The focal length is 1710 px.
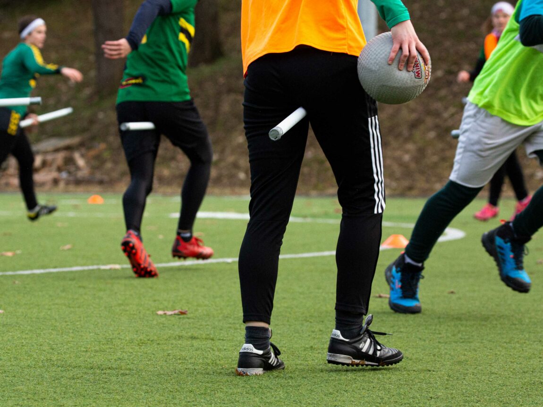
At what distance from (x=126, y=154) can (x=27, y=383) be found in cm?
654

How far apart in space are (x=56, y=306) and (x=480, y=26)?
1254 inches

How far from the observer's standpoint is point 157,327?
8055 mm

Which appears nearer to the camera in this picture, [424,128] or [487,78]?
[487,78]

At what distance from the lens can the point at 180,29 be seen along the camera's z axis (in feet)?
40.4

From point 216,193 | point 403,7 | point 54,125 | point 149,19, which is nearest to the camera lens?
point 403,7

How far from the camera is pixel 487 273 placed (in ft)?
39.9

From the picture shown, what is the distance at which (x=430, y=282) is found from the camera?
11.4 m

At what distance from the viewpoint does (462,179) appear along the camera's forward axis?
355 inches

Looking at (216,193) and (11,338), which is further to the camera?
(216,193)

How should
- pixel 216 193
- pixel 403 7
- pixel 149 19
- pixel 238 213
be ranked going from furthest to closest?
pixel 216 193 > pixel 238 213 > pixel 149 19 > pixel 403 7

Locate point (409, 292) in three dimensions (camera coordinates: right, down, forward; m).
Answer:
(0.74, 0.48, 9.18)

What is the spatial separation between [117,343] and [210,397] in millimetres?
1844

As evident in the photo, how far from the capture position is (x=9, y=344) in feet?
23.3

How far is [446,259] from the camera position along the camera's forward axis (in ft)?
45.1

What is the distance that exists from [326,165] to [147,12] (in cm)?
2446

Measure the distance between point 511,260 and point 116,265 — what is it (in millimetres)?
4455

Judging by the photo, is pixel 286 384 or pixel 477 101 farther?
pixel 477 101

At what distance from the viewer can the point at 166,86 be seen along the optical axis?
40.1 feet

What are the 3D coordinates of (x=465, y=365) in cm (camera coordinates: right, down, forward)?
(75, 62, 658)

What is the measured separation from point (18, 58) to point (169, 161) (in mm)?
21727

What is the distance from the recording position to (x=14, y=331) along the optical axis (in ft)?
25.2

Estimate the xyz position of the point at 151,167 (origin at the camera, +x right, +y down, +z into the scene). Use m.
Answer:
(-0.85, -0.26, 12.20)
